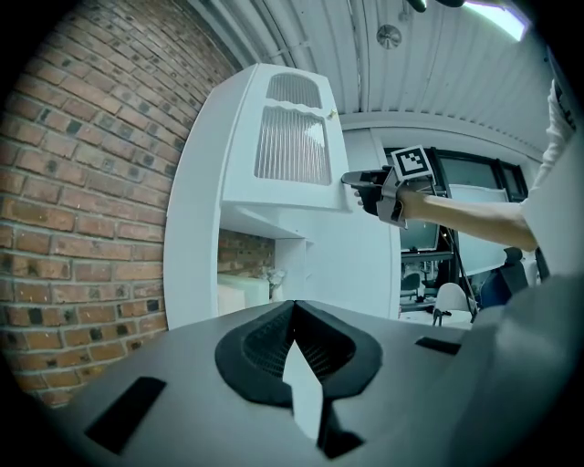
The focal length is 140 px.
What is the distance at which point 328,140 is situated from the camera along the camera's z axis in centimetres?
32.1

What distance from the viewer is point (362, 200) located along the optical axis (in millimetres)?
307

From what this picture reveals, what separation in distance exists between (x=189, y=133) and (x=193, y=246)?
51.8 cm

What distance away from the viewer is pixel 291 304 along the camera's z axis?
0.10 metres

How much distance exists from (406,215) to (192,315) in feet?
1.65

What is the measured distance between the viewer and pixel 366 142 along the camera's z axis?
1.42m

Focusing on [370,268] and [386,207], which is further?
[370,268]

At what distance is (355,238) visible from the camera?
4.215ft

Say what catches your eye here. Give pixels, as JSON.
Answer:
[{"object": "door", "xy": [293, 147]}]

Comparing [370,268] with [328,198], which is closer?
[328,198]

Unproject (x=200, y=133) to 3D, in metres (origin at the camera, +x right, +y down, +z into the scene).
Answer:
(-0.298, -0.321, 0.337)

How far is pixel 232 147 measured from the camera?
26.5 centimetres

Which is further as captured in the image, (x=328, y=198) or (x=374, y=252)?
(x=374, y=252)

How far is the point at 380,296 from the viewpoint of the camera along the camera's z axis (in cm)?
114.4

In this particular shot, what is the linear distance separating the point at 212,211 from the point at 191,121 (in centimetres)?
53.9

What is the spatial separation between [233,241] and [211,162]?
0.47 metres

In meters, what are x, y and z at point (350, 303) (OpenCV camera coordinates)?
(0.558, 0.682, 1.194)

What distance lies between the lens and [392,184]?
0.717ft
